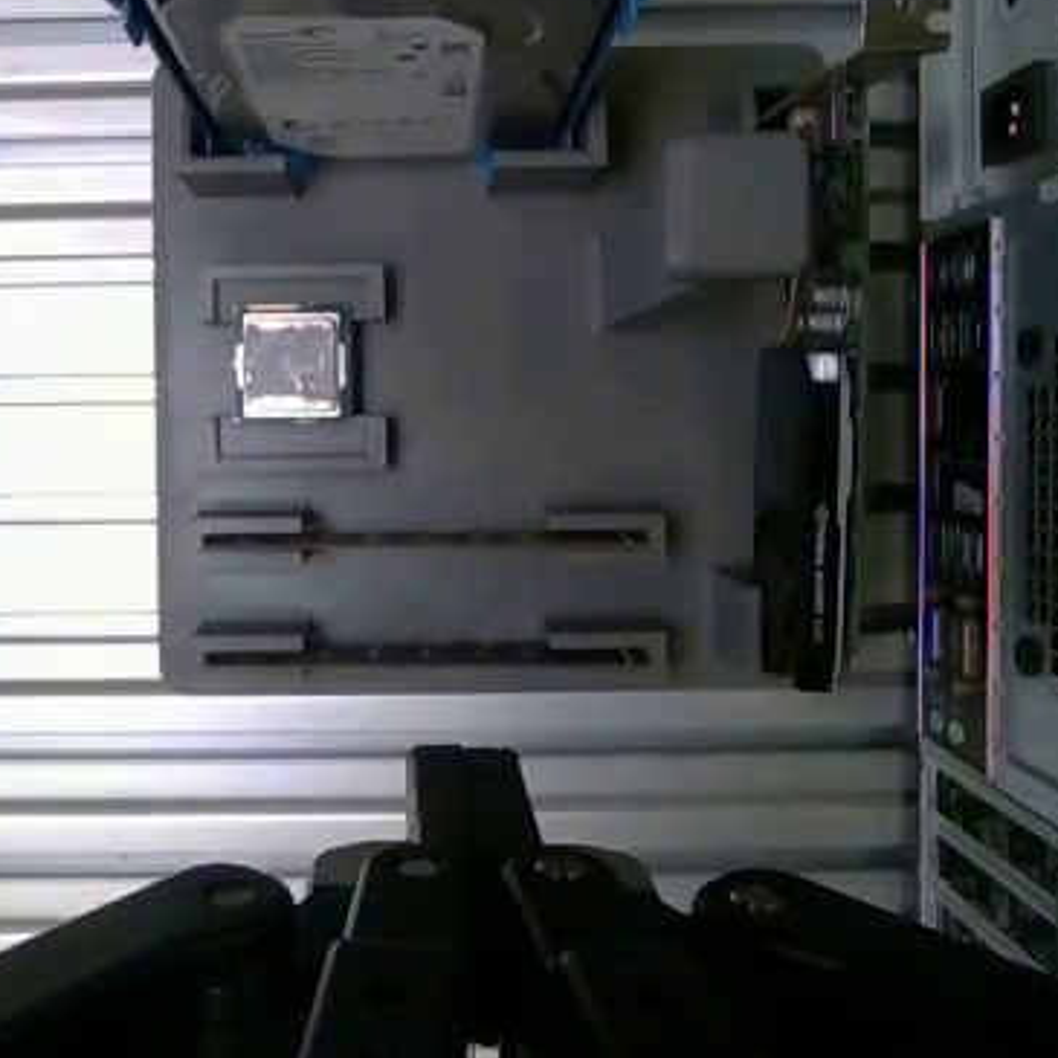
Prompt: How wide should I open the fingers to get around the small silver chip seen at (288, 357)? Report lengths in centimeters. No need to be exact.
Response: 3

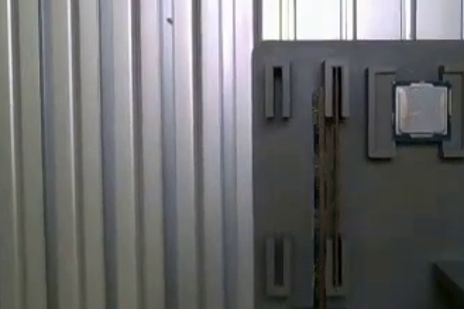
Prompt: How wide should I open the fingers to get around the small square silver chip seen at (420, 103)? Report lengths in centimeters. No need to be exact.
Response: 3

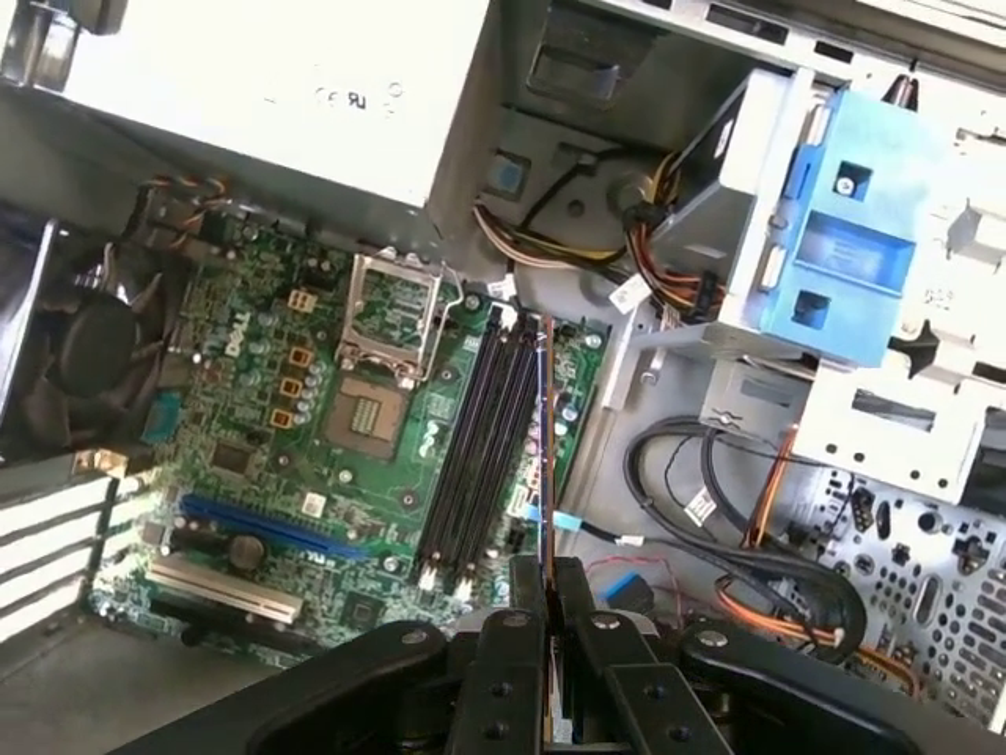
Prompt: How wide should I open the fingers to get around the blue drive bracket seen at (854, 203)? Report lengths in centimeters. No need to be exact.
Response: 4

